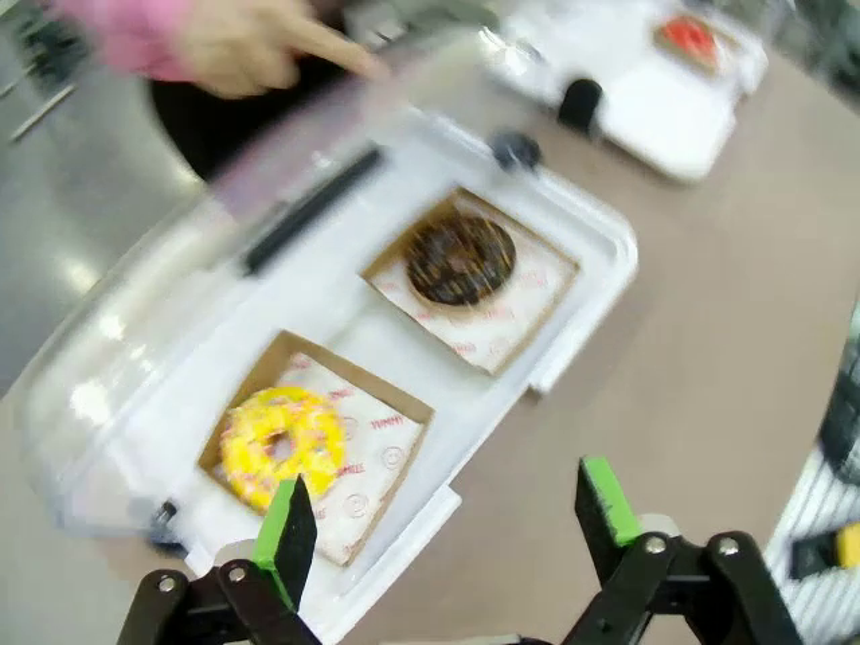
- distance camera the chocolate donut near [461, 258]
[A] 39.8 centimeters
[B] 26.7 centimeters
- A
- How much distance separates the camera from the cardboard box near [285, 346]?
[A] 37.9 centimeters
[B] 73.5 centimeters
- A
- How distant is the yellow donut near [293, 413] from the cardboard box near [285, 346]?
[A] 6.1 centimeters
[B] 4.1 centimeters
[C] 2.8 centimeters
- A
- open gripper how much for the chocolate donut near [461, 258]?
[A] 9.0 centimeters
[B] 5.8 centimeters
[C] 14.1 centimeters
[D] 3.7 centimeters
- A
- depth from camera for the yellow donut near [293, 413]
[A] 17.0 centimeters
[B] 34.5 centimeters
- B
